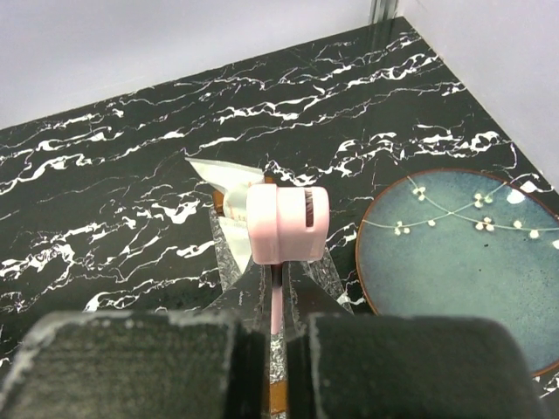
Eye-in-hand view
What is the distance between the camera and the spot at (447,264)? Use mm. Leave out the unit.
344
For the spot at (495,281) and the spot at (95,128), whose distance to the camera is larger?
spot at (95,128)
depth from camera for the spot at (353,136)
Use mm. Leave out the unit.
443
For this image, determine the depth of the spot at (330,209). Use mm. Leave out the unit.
394
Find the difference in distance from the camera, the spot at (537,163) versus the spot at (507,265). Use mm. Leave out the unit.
59
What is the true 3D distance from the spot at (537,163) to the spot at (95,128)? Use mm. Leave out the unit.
576
